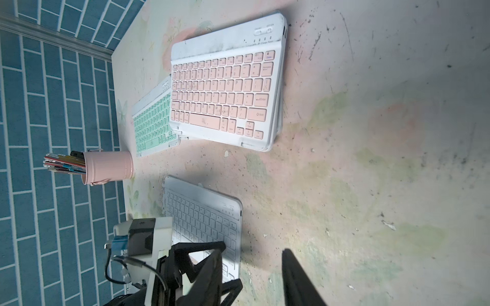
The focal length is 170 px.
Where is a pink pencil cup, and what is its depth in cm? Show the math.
Pixel: (109, 166)
Endpoints: (107, 151), (107, 181)
Size in pixels = 181 - 151 = 30 px
Real size ~ 8.6 cm
Depth = focal length * real size / size in pixels = 170 * 8.6 / 30 = 48.7 cm
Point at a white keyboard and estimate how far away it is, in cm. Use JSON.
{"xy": [225, 84], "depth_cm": 25.7}
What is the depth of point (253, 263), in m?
0.273
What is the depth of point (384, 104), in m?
0.164
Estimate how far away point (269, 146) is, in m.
0.222
